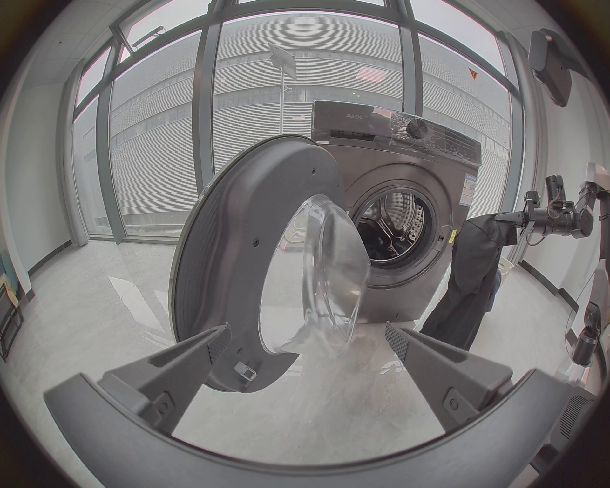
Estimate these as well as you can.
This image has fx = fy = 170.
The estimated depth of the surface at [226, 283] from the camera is 123 millimetres.
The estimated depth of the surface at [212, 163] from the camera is 1094 millimetres.
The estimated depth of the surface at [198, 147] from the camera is 930 millimetres.
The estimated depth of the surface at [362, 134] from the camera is 369 millimetres.
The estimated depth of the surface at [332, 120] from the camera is 360 millimetres.
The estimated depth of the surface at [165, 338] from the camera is 594 millimetres.
